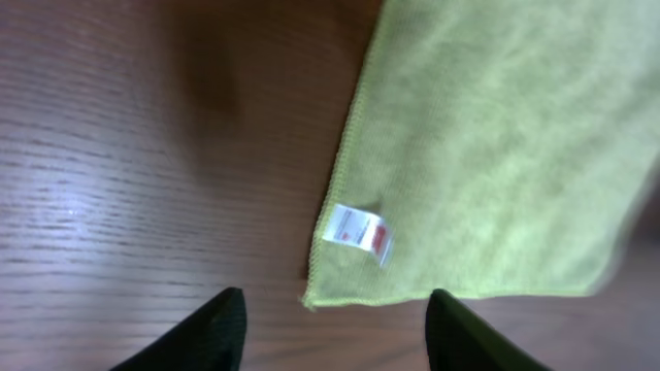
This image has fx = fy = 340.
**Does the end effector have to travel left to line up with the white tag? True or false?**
False

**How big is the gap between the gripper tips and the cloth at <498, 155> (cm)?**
Measured at the fingertips, my distance to the cloth at <498, 155> is 16.1cm.

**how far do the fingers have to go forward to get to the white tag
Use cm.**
The axial distance from the jaws to the white tag is 8.3cm.

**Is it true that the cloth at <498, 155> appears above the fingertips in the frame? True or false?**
True.

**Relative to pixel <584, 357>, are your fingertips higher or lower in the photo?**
The fingertips are higher in the photo.

